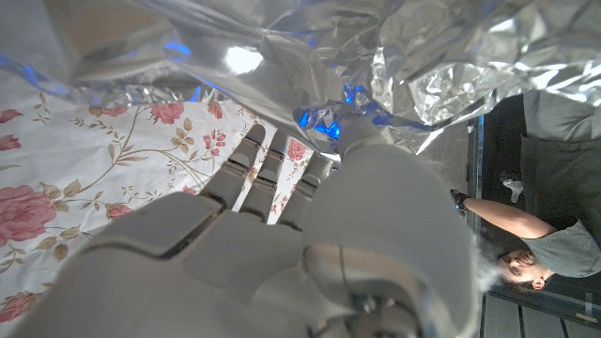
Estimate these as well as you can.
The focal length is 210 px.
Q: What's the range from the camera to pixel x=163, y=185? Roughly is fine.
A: approximately 0.46 metres
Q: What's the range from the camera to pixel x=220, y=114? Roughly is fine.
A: approximately 0.53 metres
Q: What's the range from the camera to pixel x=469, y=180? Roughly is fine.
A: approximately 1.62 metres
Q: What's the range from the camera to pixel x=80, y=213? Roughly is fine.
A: approximately 0.37 metres
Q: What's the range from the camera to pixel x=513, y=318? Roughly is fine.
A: approximately 1.48 metres
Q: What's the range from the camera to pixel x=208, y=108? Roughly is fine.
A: approximately 0.50 metres
